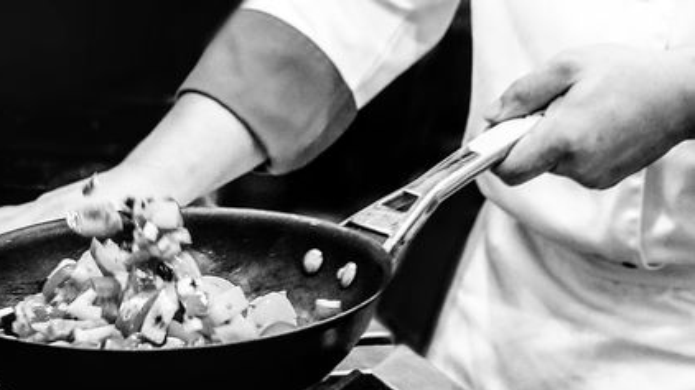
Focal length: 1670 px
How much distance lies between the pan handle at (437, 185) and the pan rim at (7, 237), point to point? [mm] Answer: Just about 269 mm.
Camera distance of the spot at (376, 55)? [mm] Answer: 1399 mm or so.
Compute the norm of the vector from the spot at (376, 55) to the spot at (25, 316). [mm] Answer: That's roughly 517 mm.
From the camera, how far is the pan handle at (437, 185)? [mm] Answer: Maybe 1034 mm.
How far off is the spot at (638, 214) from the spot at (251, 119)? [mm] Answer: That's roughly 305 mm.
